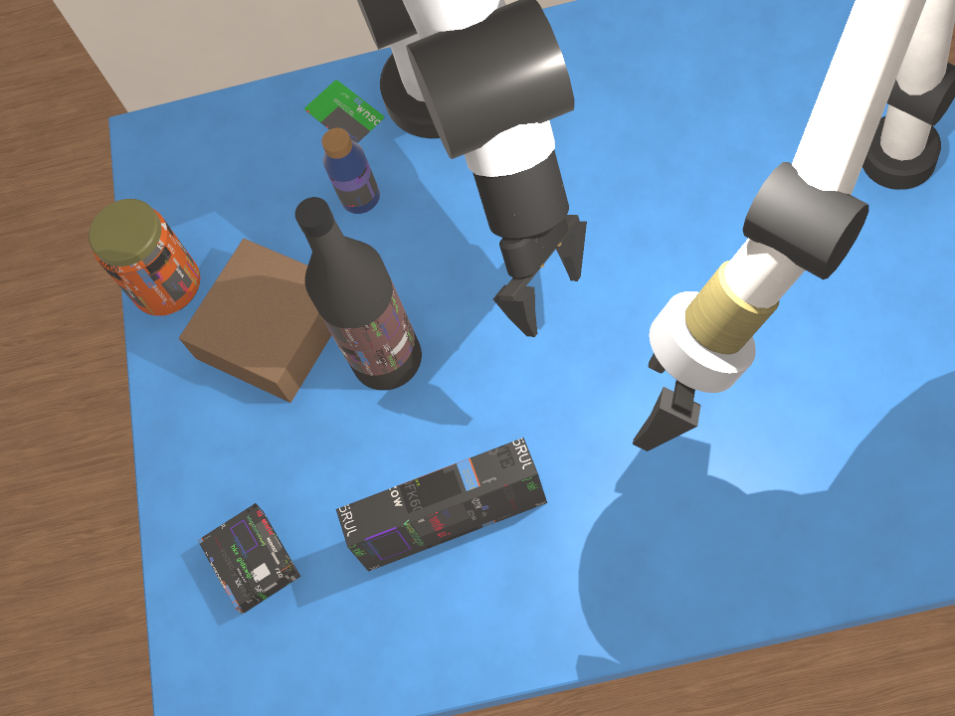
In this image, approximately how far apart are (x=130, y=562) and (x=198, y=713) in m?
1.082

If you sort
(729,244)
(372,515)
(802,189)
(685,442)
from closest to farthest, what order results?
(802,189) < (372,515) < (685,442) < (729,244)

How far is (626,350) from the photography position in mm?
1325

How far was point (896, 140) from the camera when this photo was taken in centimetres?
130.3

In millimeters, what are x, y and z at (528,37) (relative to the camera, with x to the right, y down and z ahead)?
(40, -249, 998)

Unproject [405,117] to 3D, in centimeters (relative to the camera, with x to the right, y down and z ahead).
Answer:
(-8.1, -27.0, 144.6)

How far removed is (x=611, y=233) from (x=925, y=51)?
14.85 inches

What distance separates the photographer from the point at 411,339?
1.306 m

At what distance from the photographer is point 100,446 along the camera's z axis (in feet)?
7.758

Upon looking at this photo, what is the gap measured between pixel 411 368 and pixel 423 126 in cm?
29.3

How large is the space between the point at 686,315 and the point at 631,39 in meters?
0.614

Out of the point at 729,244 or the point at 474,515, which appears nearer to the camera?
the point at 474,515

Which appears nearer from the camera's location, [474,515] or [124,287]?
[474,515]

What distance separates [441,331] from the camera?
1.365m

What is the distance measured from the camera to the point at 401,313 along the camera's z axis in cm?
126.0

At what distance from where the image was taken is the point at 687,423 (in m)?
0.965

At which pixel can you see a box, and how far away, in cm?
[249,558], 126.4 cm

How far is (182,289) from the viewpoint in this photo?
1.396m
